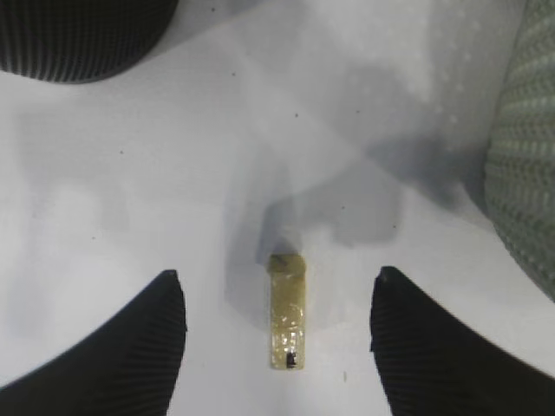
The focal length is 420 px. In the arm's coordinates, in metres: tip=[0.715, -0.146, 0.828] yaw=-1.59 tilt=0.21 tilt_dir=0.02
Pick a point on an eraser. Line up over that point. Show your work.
Eraser: pixel (288, 312)
Spot straight below the gripper: (274, 248)
Offset right in the image ≈ 0.004 m
Offset up in the image ≈ -0.015 m
Image right, in the arm's axes = (cos(yaw), sin(yaw)) = (cos(-1.59), sin(-1.59)) = (-0.019, -1.000)
Image up, in the arm's axes = (-sin(yaw), cos(yaw)) = (1.000, -0.019)
Move = offset right · image right + offset up · image up = 0.004 · (-0.019, -1.000) + (-0.015) · (1.000, -0.019) = (-0.015, -0.004) m
Goal = tip + move = (0.715, -0.146) + (-0.015, -0.004) = (0.700, -0.150) m
Length of the move = √((-0.015)² + (-0.004)²) = 0.016 m
Lined up before the move (within 0.02 m)? 0.016 < 0.02, so yes
